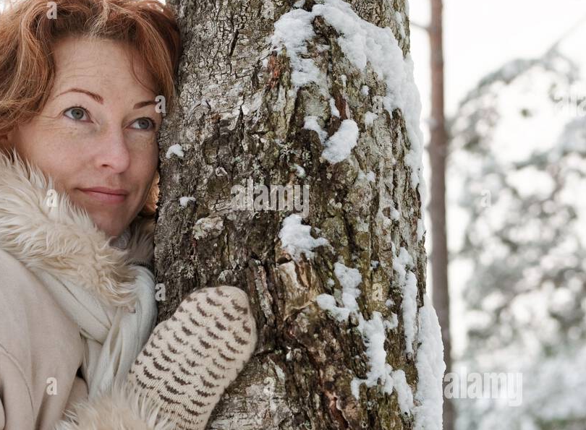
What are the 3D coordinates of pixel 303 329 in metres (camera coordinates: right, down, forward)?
(0.02, 0.26, 1.73)

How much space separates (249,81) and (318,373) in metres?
0.71

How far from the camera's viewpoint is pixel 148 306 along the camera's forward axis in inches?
75.5

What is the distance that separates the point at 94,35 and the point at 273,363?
100 cm

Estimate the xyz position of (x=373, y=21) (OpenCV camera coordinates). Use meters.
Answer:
(0.20, -0.49, 1.95)

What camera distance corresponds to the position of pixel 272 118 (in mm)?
1825

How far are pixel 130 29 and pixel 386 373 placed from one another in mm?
1091

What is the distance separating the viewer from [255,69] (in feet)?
6.08

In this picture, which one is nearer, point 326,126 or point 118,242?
point 326,126

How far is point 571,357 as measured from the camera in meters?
9.03

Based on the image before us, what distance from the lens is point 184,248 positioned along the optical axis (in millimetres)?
1891

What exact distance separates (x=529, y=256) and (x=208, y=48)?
730 centimetres

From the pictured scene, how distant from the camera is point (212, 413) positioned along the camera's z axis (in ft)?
5.85

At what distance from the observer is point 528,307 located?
29.3 ft

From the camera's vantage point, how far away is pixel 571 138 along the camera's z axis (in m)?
8.37

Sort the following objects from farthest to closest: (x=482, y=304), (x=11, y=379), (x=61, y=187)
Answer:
(x=482, y=304), (x=61, y=187), (x=11, y=379)

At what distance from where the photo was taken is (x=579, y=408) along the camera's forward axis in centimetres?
876

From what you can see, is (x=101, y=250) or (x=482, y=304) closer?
(x=101, y=250)

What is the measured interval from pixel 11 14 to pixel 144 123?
1.56 ft

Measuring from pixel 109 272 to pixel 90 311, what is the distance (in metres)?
0.11

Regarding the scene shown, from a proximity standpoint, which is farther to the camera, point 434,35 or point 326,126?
point 434,35

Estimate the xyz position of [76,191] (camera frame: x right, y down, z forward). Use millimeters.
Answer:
(-573, -63, 2027)

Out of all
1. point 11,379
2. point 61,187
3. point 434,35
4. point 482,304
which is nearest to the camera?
point 11,379
